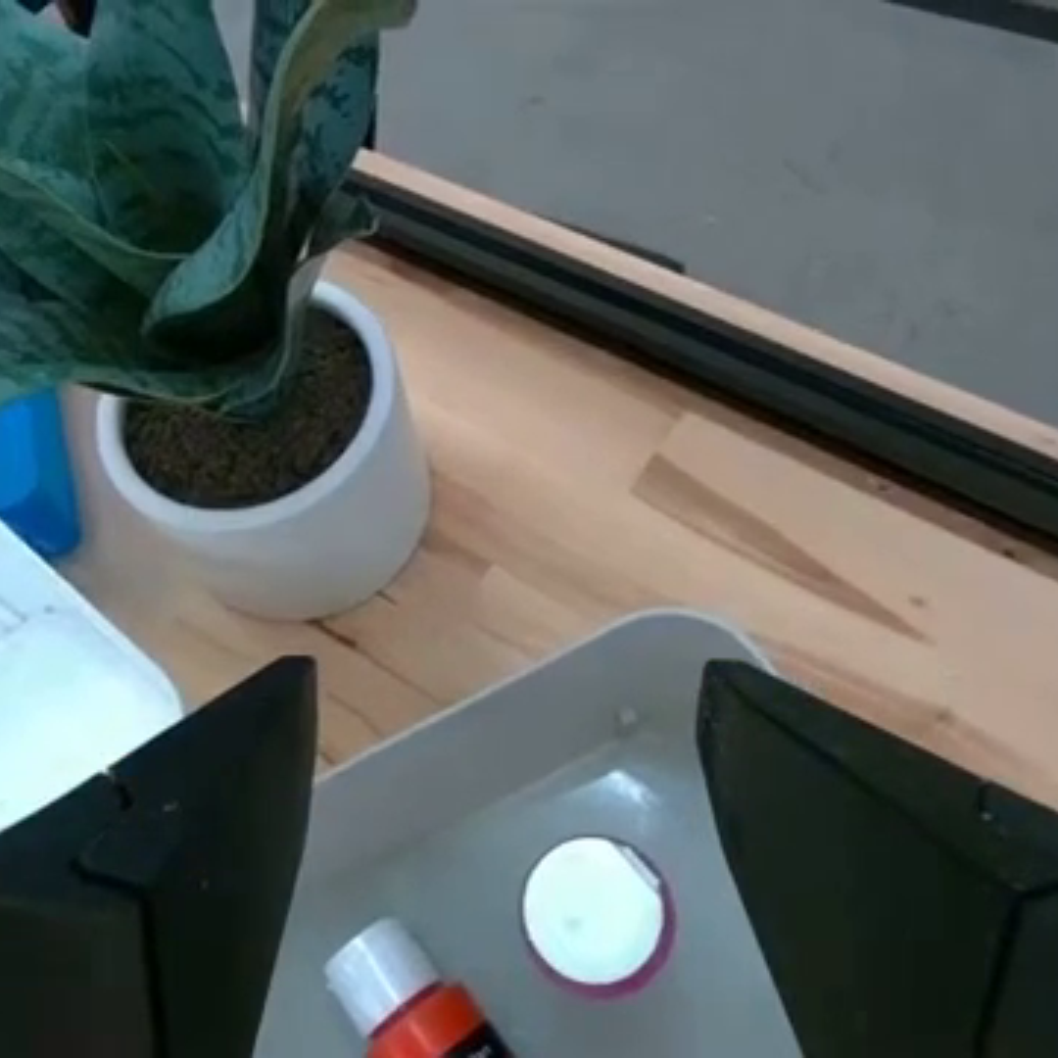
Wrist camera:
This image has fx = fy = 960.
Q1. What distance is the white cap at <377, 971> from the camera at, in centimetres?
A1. roughly 25.3 centimetres

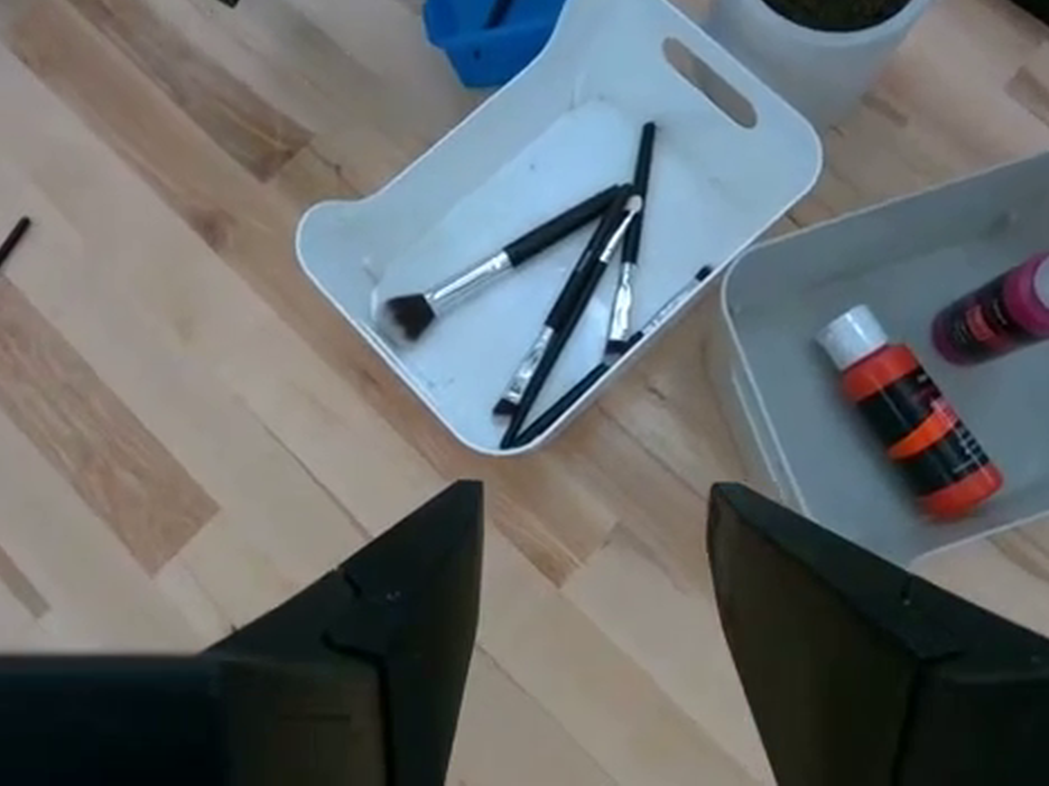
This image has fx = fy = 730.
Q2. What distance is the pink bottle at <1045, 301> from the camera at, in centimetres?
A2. roughly 27.9 centimetres

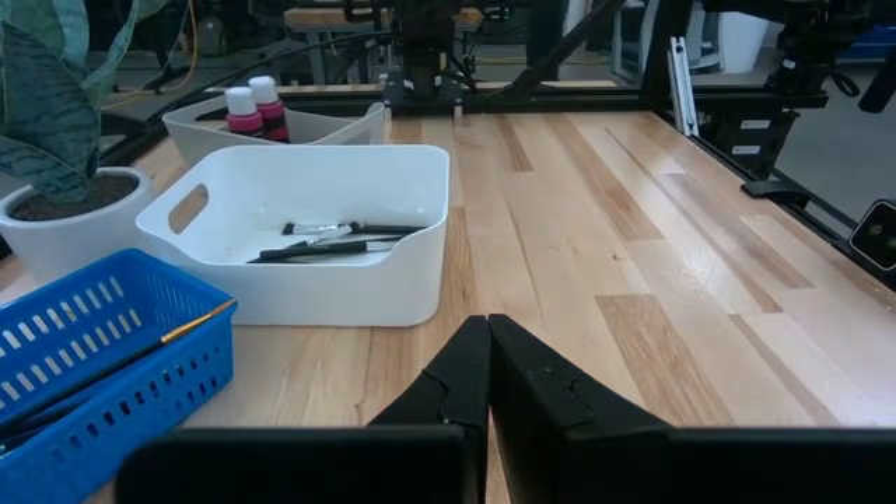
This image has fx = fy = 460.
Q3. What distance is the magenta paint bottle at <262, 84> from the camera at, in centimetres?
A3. roughly 47.2 centimetres

